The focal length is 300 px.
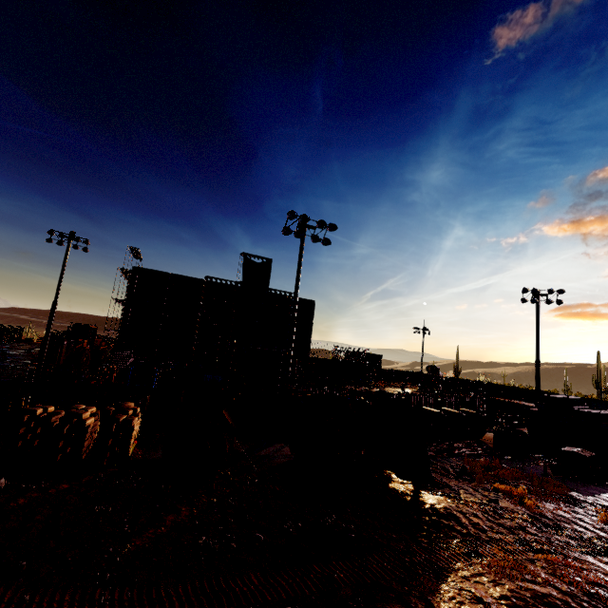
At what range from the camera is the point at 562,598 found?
243 inches

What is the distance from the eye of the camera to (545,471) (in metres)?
13.9

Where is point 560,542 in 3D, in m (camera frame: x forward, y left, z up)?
(8.39, -7.09, -6.59)

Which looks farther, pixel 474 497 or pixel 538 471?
pixel 538 471

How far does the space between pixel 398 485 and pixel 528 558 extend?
12.8 ft

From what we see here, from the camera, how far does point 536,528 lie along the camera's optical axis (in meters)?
8.99

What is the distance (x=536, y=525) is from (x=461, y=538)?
301cm

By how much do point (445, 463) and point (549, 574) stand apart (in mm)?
7294

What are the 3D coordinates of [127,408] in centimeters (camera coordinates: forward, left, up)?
(1194, 692, -412)

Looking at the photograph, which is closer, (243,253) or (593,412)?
(593,412)

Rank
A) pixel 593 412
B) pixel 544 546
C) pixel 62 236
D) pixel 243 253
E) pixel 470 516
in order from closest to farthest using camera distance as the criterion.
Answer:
pixel 544 546
pixel 470 516
pixel 593 412
pixel 62 236
pixel 243 253

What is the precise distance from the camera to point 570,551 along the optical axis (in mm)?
8031

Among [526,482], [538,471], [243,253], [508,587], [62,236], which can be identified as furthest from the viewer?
[243,253]

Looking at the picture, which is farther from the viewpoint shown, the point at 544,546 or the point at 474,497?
the point at 474,497

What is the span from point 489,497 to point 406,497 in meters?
3.62

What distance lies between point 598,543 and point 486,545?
12.2 ft

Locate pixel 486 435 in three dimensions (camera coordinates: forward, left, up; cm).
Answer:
(2119, -1275, -917)

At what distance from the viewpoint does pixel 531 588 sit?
6340 mm

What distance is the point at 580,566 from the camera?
24.2 ft

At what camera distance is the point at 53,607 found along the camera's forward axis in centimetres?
473

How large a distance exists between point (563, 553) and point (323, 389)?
1179 inches

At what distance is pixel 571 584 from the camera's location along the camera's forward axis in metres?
6.59

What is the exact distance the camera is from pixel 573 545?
8258mm
